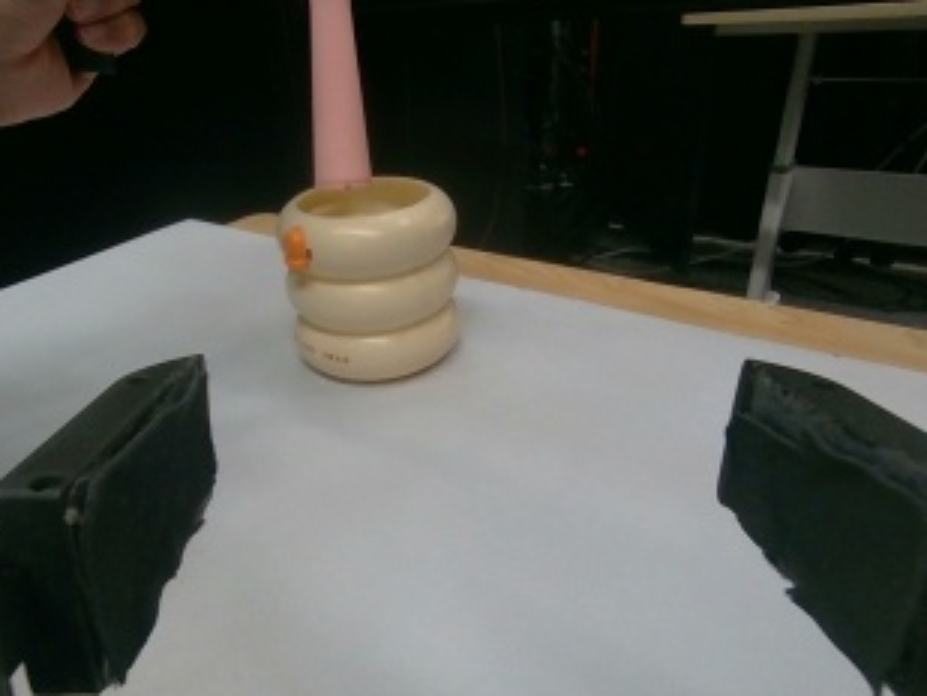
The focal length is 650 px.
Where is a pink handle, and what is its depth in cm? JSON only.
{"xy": [340, 91], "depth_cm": 33.5}
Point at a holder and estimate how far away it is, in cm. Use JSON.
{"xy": [370, 283], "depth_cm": 35.2}
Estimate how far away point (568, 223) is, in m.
1.972
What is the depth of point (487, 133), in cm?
155.5
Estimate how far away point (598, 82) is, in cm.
200.2
